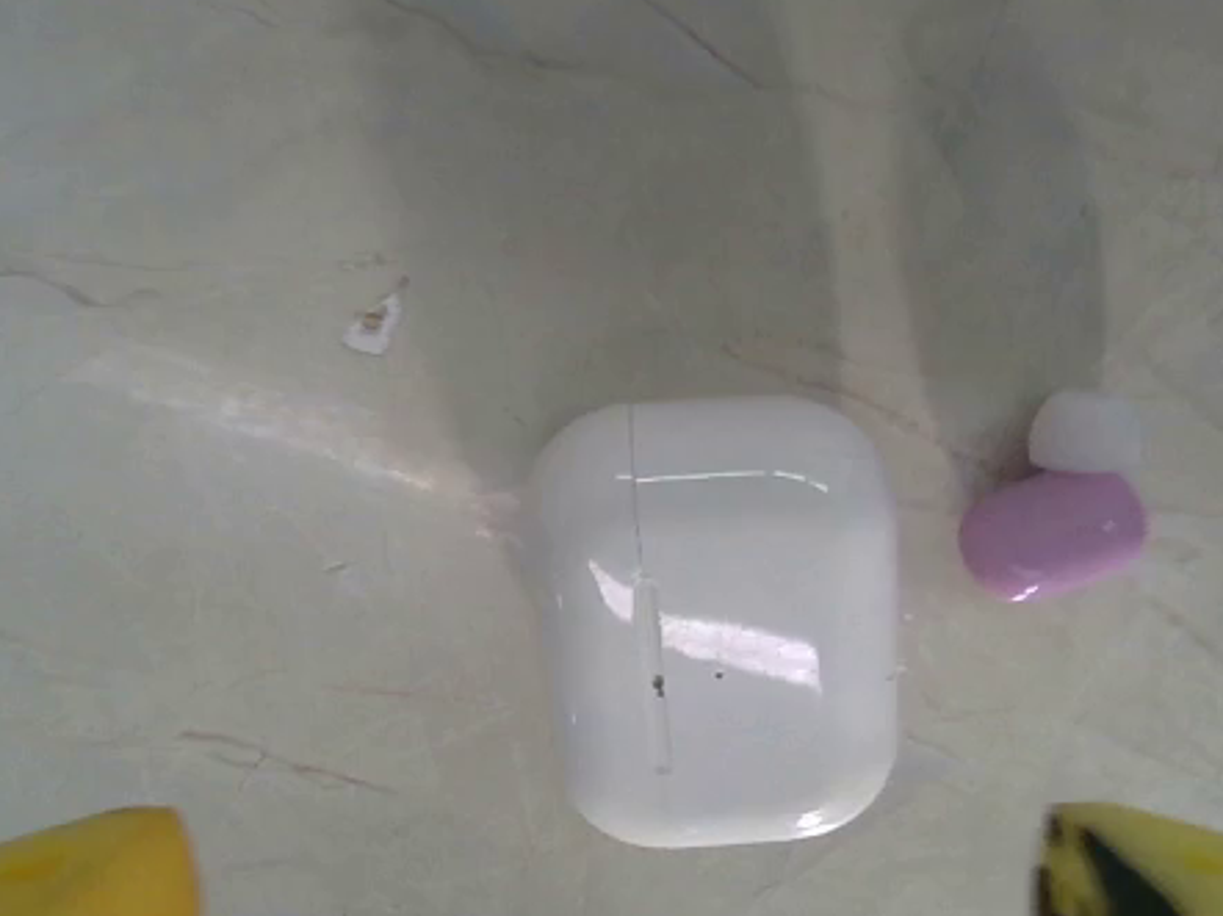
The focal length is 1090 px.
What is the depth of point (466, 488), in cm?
14.5
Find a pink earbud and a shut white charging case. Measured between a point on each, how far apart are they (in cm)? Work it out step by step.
Pink earbud: at (1052, 518), depth ≈ 12.8 cm
Shut white charging case: at (720, 615), depth ≈ 12.9 cm
Gap in the image plane ≈ 4.1 cm
Depth gap = 12.9 - 12.8 = 0.1 cm
Straight-line distance = sqrt(gap in the image plane^2 + depth gap^2) = sqrt(4.1^2 + 0.1^2) = 4.1 cm
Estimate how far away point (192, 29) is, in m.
0.13
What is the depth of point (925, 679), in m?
0.15
